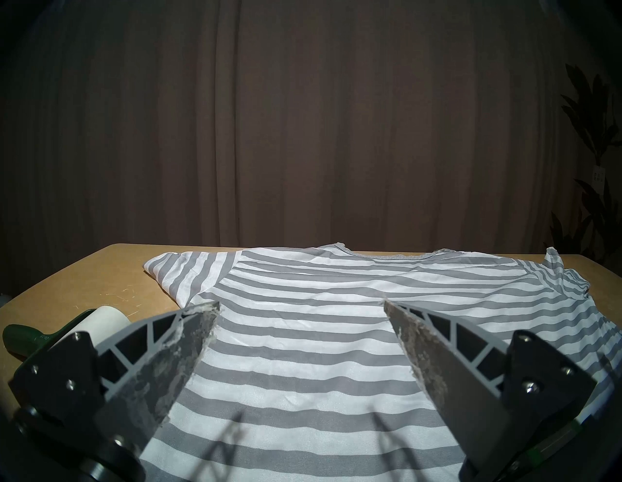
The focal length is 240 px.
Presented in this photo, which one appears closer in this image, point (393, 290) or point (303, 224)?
point (393, 290)

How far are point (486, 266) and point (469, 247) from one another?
84.4cm

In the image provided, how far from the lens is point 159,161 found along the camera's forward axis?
95.1cm

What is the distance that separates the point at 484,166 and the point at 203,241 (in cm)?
131.9

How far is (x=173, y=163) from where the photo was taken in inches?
37.69

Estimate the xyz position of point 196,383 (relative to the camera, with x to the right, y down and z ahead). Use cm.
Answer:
(-8.4, 11.0, 16.5)

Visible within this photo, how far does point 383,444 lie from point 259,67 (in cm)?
113.2

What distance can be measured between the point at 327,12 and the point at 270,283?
1.106m

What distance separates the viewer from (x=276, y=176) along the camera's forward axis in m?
1.000

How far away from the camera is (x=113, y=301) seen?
26.4cm

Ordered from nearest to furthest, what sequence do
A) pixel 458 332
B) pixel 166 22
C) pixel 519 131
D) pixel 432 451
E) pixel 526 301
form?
1. pixel 458 332
2. pixel 432 451
3. pixel 526 301
4. pixel 166 22
5. pixel 519 131

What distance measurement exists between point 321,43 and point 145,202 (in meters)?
1.010

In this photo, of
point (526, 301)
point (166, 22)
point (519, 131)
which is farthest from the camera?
point (519, 131)

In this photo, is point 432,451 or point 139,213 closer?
point 432,451

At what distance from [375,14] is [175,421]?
51.27 inches

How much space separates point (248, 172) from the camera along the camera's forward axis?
0.986m

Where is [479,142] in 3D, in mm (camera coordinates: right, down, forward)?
(757, -427, 935)

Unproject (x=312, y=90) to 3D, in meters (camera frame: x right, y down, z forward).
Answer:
(0.020, -0.598, 0.906)

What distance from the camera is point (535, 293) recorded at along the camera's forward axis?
0.298 metres

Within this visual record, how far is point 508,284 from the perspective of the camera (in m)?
0.326

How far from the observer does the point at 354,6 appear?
0.804 metres

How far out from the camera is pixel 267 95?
0.907 m

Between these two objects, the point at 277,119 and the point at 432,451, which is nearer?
the point at 432,451
